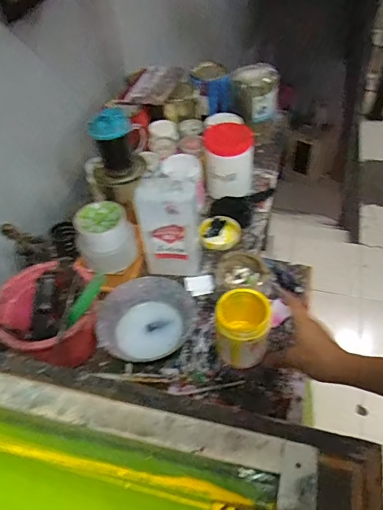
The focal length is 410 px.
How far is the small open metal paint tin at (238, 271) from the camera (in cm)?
76.0
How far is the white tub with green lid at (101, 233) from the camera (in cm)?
74.0
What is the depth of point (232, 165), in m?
0.868
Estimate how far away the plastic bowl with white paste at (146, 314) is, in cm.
69.1
